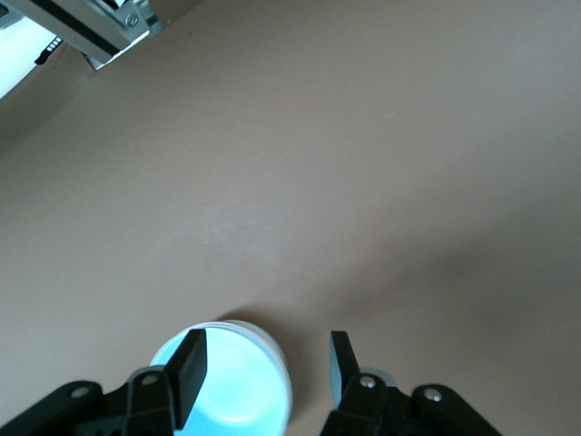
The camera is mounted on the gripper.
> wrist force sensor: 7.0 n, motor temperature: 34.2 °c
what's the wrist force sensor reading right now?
the wrist force sensor reads 7.0 n.
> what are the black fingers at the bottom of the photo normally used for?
gripping and picking things up
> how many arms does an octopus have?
an octopus has eight arms.
> Calculate the distance from the point at (x=285, y=381) to the blue bowl at (x=231, y=391).
roughly 6.0 centimetres
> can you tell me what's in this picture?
a black two-fingered gripper is next to a round, pale blue object with a white rim on a plain greyish-beige surface, with part of a metal frame in the top left corner.
